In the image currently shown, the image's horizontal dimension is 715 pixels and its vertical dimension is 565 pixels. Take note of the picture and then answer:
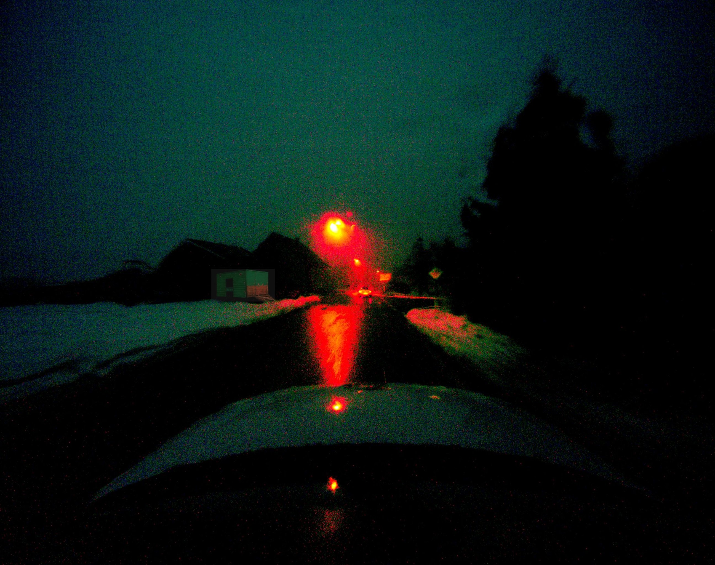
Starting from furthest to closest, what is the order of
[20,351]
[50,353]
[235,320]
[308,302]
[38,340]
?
[308,302]
[235,320]
[38,340]
[20,351]
[50,353]

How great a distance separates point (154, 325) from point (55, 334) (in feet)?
8.95

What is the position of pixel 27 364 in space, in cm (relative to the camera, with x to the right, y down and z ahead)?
(-733, 181, 587)

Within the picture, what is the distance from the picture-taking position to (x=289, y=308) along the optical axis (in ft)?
57.5

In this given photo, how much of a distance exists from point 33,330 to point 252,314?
8000mm

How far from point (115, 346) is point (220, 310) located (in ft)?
33.6

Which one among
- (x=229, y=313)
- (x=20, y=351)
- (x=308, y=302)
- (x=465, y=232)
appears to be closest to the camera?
(x=20, y=351)

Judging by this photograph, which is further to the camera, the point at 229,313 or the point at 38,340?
the point at 229,313

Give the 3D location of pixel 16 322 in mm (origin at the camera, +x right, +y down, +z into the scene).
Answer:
(-17661, 2101, 13644)

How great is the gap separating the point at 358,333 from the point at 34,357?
810 cm

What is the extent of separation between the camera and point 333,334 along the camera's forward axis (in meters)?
8.20

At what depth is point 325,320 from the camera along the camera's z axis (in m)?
11.3

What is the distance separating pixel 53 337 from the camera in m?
8.72

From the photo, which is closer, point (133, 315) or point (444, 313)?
point (444, 313)

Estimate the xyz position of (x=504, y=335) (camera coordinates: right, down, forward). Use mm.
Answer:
(3481, 1324, 6571)

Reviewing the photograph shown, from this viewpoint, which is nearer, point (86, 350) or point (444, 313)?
point (86, 350)

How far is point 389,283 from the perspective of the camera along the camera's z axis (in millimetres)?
67903

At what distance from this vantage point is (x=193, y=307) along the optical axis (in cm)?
1956

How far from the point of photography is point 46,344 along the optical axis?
306 inches

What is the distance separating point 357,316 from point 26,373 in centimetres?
1010

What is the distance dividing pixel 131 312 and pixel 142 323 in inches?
325

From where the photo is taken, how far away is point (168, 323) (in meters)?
11.6

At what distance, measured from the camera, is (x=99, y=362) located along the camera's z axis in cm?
588
